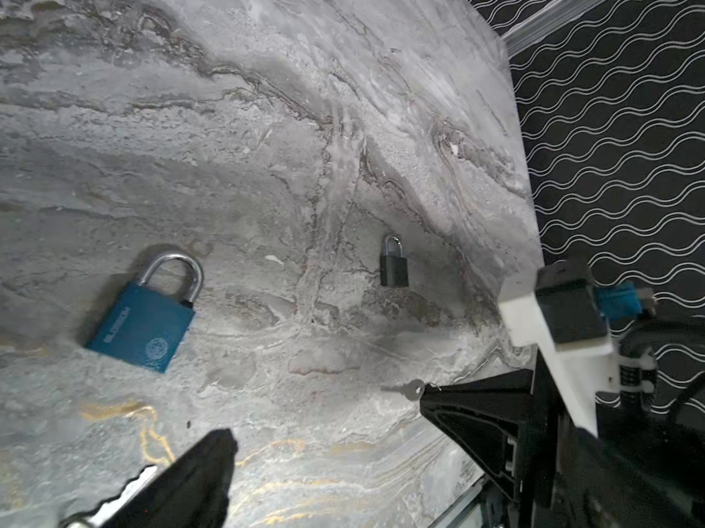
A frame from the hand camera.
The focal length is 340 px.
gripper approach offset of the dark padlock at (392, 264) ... 9.3in.
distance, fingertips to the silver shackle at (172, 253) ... 7.0in.
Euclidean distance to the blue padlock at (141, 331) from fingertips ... 6.2in.
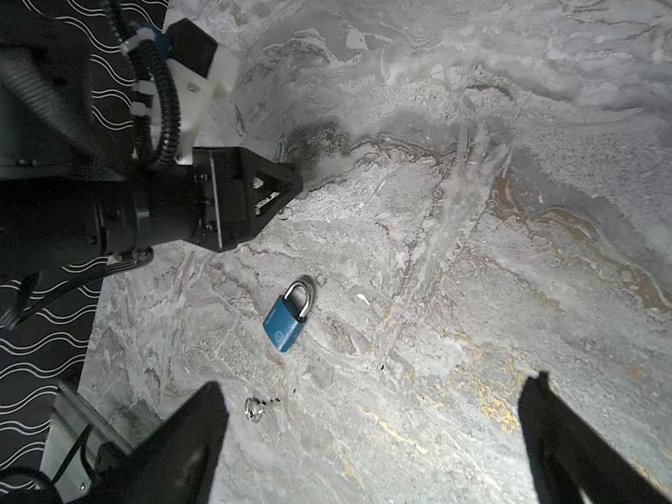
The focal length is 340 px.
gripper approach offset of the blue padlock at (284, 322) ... 7.0in.
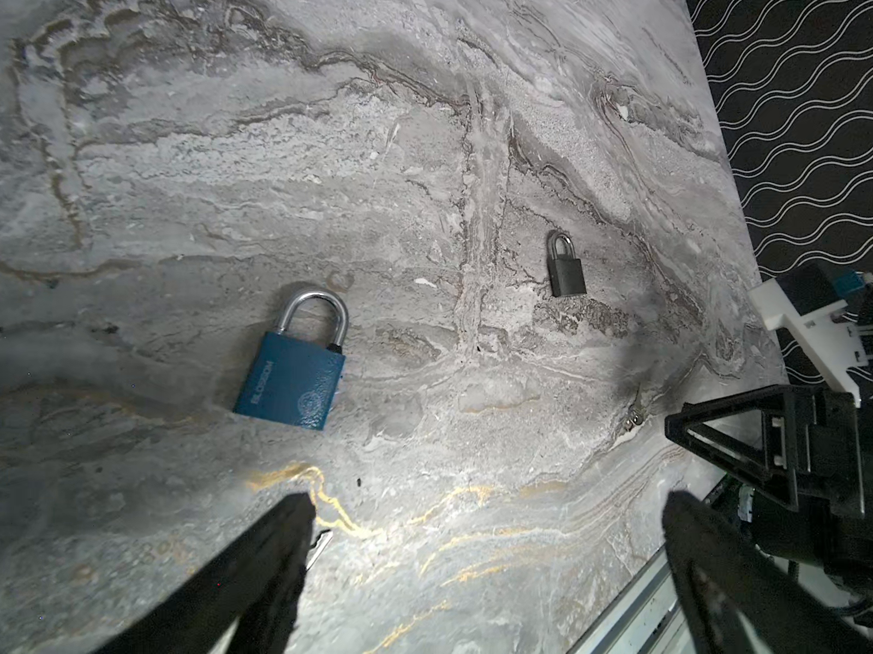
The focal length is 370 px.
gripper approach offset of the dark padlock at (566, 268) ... 8.4in.
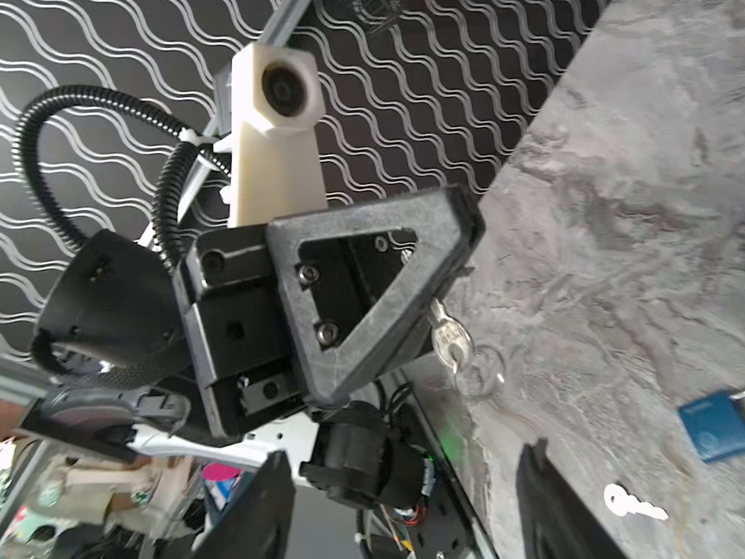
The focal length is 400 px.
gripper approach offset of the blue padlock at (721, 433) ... 4.8in.
